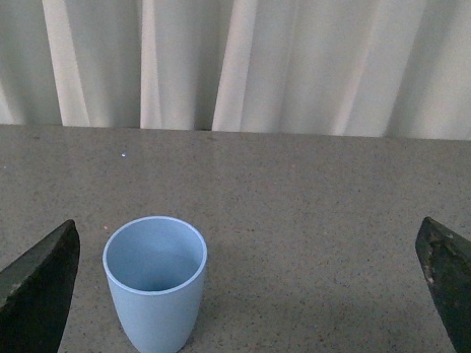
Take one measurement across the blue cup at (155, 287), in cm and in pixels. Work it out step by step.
True span ≈ 6.7 cm
Endpoints: (110, 287), (202, 287)
Apparent span = 202 − 110 = 92 px
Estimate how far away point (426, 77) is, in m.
0.637
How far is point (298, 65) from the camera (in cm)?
62.4
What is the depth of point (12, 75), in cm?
64.0
